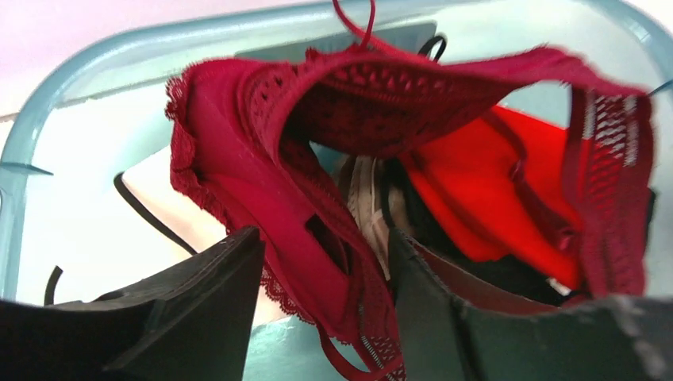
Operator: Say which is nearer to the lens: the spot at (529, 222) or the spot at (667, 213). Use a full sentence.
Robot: Checking the spot at (529, 222) against the spot at (667, 213), the one with less depth is the spot at (529, 222).
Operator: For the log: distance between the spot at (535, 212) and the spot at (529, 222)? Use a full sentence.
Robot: The segment joining the spot at (535, 212) and the spot at (529, 222) has a length of 7mm.
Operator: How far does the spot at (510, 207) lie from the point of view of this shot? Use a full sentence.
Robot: In this image, the depth of the spot at (510, 207) is roughly 153mm.
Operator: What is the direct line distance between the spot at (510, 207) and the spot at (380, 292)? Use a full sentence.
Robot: The segment joining the spot at (510, 207) and the spot at (380, 292) has a length of 71mm.
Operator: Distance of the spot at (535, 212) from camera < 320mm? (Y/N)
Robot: Y.
